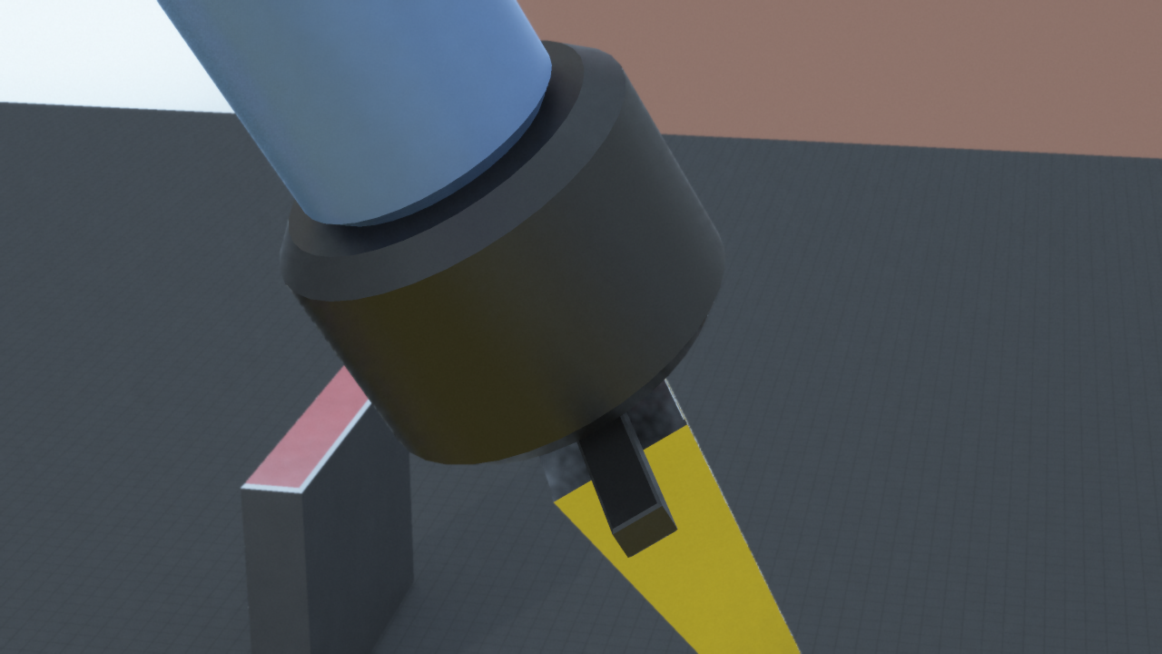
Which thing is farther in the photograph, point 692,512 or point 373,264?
point 692,512

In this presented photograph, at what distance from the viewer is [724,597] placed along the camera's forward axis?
0.37m

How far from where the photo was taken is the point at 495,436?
0.34 metres

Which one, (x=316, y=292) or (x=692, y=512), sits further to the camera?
(x=692, y=512)

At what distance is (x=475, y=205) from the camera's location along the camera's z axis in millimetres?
323

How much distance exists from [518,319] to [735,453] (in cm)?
292.3

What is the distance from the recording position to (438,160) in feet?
1.06

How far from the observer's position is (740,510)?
3052 mm

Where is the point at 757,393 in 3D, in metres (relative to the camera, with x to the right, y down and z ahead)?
(0.281, 0.106, 3.455)

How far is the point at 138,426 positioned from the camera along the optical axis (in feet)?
10.98

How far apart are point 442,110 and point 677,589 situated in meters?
0.10

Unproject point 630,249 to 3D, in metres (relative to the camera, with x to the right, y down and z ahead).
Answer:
(0.008, -0.012, 0.333)

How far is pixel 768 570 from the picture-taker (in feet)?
9.44

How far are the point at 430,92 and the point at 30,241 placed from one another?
402.7 cm

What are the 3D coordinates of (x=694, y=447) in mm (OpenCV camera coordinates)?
(18, 19, 349)

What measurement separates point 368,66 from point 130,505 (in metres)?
2.85

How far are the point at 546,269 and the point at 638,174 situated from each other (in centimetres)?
2.3

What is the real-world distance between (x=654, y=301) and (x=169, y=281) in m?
3.73

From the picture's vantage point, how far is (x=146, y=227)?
428.2 cm

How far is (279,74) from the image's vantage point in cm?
31.6
